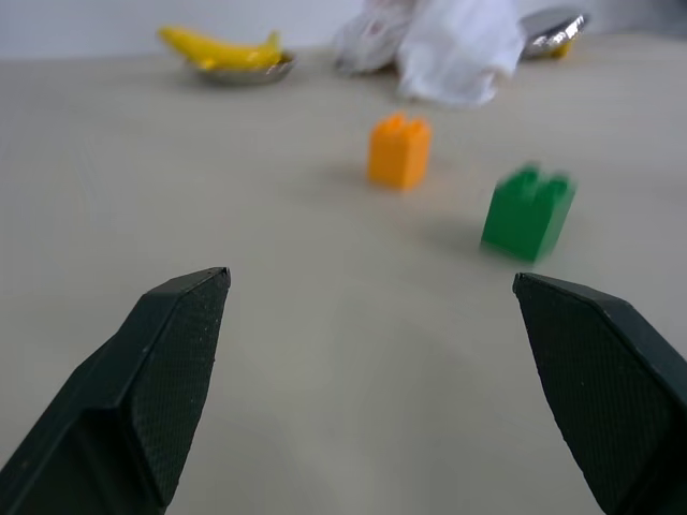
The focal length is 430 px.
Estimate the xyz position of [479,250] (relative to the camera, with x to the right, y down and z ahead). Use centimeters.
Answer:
(7.3, -0.5, 22.7)

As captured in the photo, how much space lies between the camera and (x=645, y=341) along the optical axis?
66 millimetres

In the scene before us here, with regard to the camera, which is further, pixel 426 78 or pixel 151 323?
pixel 426 78

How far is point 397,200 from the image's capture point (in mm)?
275

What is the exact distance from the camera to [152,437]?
0.207 feet

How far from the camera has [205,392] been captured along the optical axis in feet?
0.277

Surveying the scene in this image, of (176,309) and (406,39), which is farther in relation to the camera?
(406,39)

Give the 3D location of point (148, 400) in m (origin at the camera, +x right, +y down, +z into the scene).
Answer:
(-0.029, 0.021, 0.062)

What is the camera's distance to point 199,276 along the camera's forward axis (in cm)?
9.1

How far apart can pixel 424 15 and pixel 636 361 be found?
1.934 ft

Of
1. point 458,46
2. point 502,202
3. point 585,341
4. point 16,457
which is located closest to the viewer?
point 16,457

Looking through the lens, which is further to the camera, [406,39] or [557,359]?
[406,39]

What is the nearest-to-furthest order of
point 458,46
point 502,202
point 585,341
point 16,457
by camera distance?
point 16,457, point 585,341, point 502,202, point 458,46

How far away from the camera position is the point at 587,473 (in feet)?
0.234

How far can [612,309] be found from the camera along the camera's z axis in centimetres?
7.2

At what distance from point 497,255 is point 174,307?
0.187 metres

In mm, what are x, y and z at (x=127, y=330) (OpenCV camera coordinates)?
(-34, 11, 67)

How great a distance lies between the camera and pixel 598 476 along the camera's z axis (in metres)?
0.069

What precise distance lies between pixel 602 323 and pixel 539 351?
22 millimetres

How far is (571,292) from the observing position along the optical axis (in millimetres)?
81

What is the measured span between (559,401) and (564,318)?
0.053 ft

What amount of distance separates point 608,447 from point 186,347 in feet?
0.238
